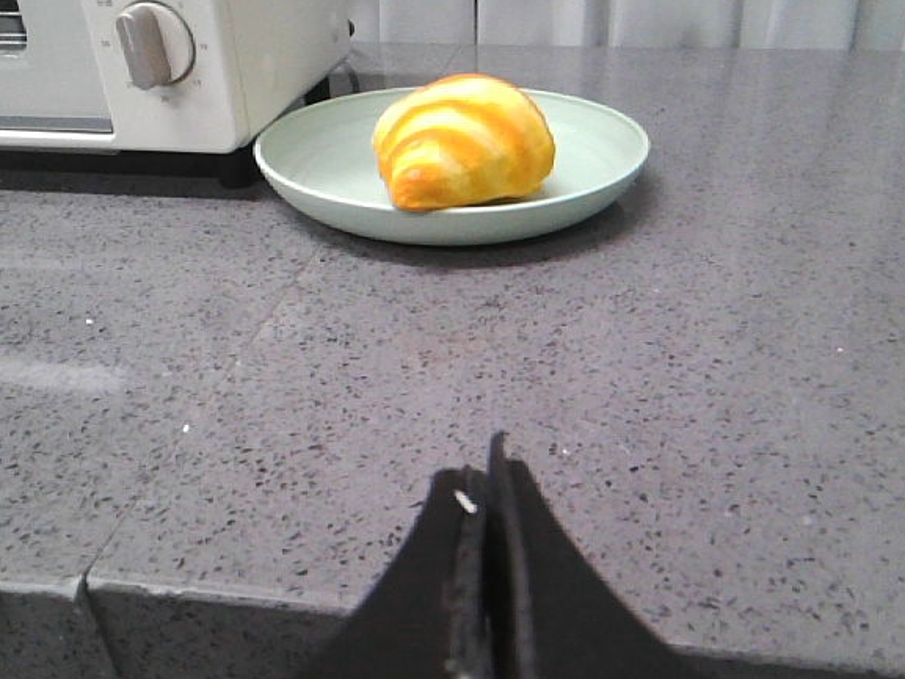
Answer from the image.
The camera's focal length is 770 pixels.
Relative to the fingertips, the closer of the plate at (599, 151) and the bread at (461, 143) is the bread.
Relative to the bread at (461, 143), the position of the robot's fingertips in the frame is lower.
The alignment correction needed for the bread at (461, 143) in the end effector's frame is 0.3 inches left and 1.0 inches up.
